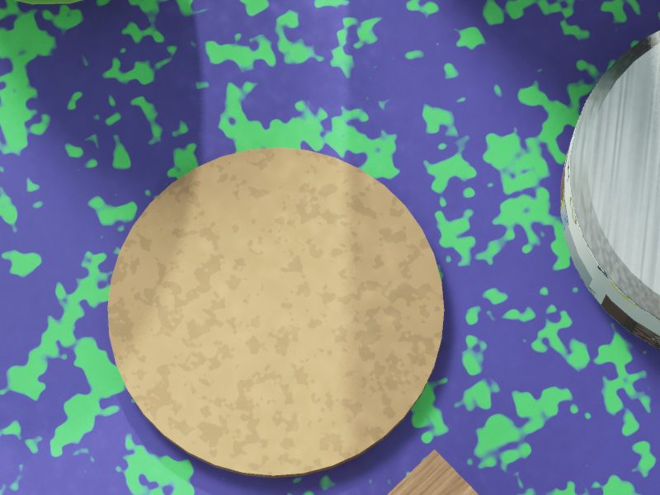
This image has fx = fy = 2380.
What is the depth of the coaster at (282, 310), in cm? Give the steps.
Physical size ≈ 8.6 cm
Opposite edges: (114, 353), (438, 272)
Size in the image = √((438 − 114)² + (353 − 272)²) = 334 px
Depth = focal length × physical size ÷ size in the image = 2380 × 8.6 ÷ 334 = 61.3 cm
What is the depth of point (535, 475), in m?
0.60
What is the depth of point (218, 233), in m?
0.61
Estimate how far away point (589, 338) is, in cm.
61.1
